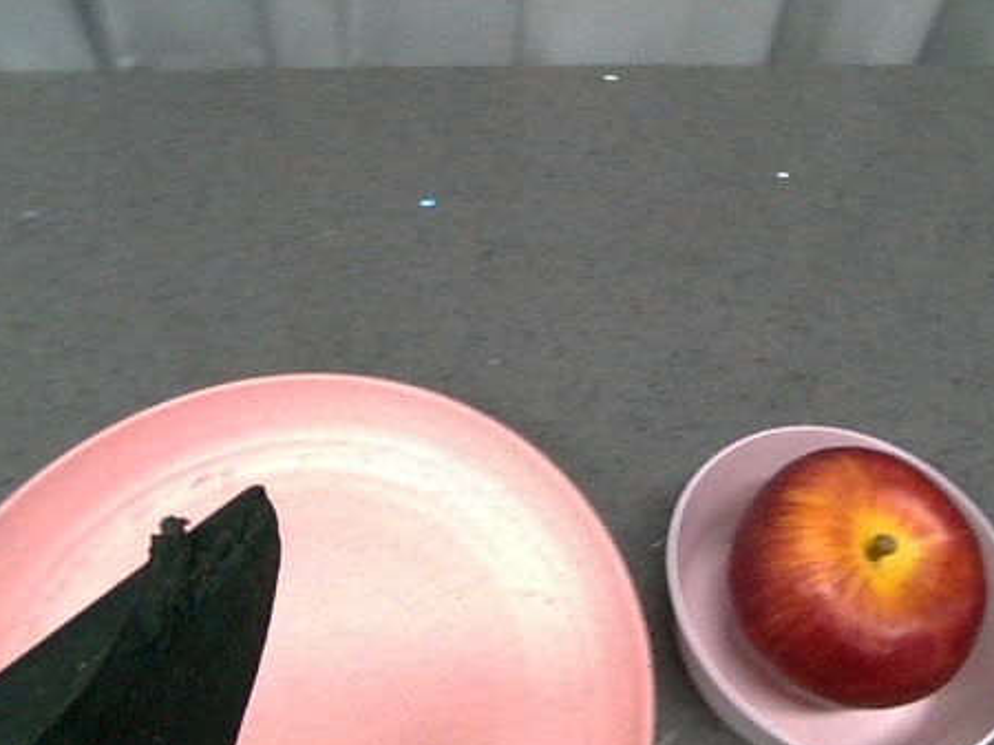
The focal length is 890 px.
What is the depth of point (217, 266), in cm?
41.0
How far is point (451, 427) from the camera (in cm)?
33.3
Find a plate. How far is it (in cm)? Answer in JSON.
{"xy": [449, 719], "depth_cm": 28.1}
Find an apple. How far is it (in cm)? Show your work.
Location: (855, 569)
Opposite edges: (784, 680), (932, 482)
Span in pixels = √((932 − 784)² + (680 − 482)²) = 247 px
Actual span ≈ 7.9 cm
Distance from the camera = focal length × actual span / span in pixels = 890 × 7.9 / 247 = 28.5 cm
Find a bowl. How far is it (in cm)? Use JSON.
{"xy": [928, 735], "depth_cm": 28.1}
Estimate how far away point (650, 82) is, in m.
0.56
